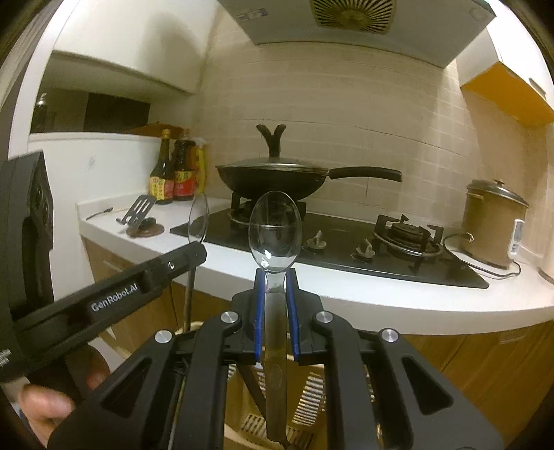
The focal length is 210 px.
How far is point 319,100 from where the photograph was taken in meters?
0.735

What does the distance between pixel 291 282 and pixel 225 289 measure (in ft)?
0.755

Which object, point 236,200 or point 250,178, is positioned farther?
point 236,200

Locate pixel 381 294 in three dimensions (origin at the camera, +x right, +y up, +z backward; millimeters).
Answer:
(156, -102, -275)

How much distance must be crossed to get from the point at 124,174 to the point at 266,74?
0.700 metres

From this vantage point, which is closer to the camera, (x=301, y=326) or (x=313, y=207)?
(x=301, y=326)

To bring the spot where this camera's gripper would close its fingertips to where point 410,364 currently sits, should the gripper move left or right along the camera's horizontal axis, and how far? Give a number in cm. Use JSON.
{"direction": "right", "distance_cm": 4.5}

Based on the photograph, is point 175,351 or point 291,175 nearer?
point 175,351

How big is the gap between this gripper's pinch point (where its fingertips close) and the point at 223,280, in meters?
0.200

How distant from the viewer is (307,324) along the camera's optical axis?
0.079 meters

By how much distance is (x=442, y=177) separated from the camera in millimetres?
662

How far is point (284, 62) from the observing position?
722 mm

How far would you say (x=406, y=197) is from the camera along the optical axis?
28.72 inches

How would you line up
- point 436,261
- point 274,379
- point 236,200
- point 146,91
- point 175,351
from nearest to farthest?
point 175,351
point 274,379
point 436,261
point 236,200
point 146,91

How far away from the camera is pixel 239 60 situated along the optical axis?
2.505ft

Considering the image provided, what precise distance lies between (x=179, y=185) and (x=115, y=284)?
30.21 inches

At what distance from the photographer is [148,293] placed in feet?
0.244

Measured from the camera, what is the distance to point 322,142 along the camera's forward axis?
0.775 metres

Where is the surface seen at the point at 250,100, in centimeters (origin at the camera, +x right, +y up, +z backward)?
(-10.8, 53.7, -80.3)

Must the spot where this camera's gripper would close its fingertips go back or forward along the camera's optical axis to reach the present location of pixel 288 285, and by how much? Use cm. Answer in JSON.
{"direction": "back", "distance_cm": 2.4}

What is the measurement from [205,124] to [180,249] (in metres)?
0.923

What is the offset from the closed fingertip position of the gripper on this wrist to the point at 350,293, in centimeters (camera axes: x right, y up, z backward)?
(10.5, -6.0, -15.1)

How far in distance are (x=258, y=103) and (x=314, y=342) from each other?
0.922 meters

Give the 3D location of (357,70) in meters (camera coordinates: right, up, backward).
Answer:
(0.336, 0.633, -0.654)

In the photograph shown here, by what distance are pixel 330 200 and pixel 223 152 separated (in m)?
0.506

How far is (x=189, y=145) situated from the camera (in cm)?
75.4

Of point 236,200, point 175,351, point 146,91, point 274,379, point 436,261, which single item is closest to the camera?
point 175,351
